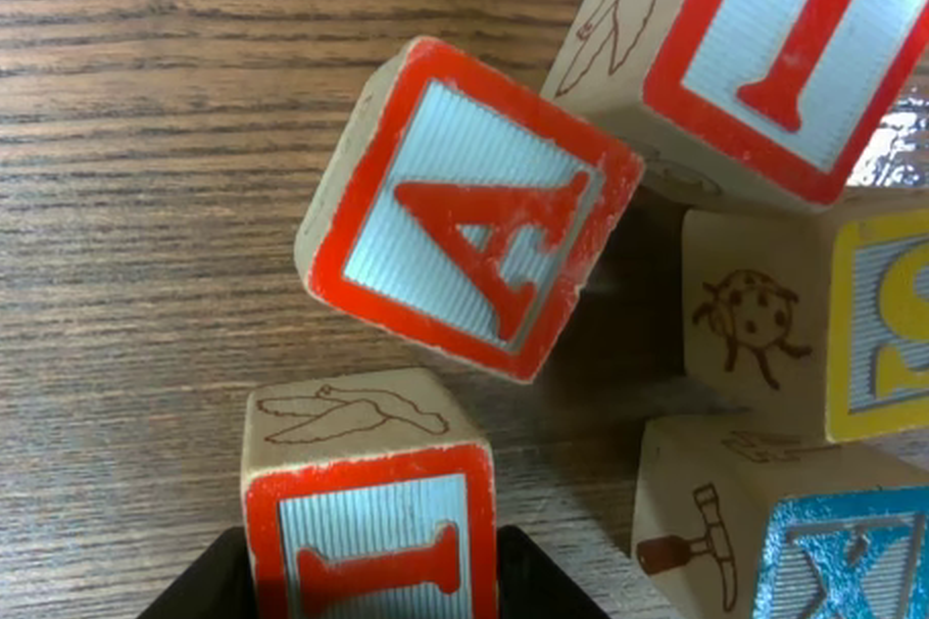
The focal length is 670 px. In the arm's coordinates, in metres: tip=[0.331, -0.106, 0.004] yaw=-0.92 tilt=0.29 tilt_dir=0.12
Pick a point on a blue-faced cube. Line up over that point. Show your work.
Blue-faced cube: at (789, 524)
Spot straight below the gripper: (372, 563)
Error right in the image ≈ 0.055 m
Error up in the image ≈ 0.010 m
Image right, in the arm's axes = (cos(yaw), sin(yaw)) = (cos(-0.92), sin(-0.92)) = (0.606, -0.796)
Image up, in the arm's axes = (-sin(yaw), cos(yaw)) = (0.796, 0.606)
Move = error right · image right + error up · image up = 0.055 · (0.606, -0.796) + 0.010 · (0.796, 0.606) = (0.041, -0.038) m
Target = tip + move = (0.331, -0.106) + (0.041, -0.038) = (0.372, -0.144) m
Length of the move = √(0.041² + (-0.038)²) = 0.056 m
Lined up already (within 0.02 m)? 0.056 ≥ 0.02, so no
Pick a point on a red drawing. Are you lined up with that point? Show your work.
Red drawing: at (333, 581)
Spot straight below the gripper: (372, 563)
Error right in the image ≈ -0.007 m
Error up in the image ≈ 0.006 m (measured parallel to the ground, though from here the point appears below the landing spot)
Image right, in the arm's axes = (cos(yaw), sin(yaw)) = (cos(-0.92), sin(-0.92)) = (0.606, -0.796)
Image up, in the arm's axes = (-sin(yaw), cos(yaw)) = (0.796, 0.606)
Move = error right · image right + error up · image up = -0.007 · (0.606, -0.796) + 0.006 · (0.796, 0.606) = (0.001, 0.009) m
Target = tip + move = (0.331, -0.106) + (0.001, 0.009) = (0.332, -0.097) m
Length of the move = √(0.001² + 0.009²) = 0.009 m
Lined up (within 0.02 m)? 0.009 < 0.02, so yes
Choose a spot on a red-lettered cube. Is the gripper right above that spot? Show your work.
Red-lettered cube: at (738, 60)
Spot straight below the gripper: (372, 563)
Error right in the image ≈ 0.038 m
Error up in the image ≈ 0.067 m
Image right, in the arm's axes = (cos(yaw), sin(yaw)) = (cos(-0.92), sin(-0.92)) = (0.606, -0.796)
Image up, in the arm's axes = (-sin(yaw), cos(yaw)) = (0.796, 0.606)
Move = error right · image right + error up · image up = 0.038 · (0.606, -0.796) + 0.067 · (0.796, 0.606) = (0.076, 0.010) m
Target = tip + move = (0.331, -0.106) + (0.076, 0.010) = (0.407, -0.096) m
Length of the move = √(0.076² + 0.010²) = 0.077 m
Lined up (within 0.02 m)? 0.077 ≥ 0.02, so no
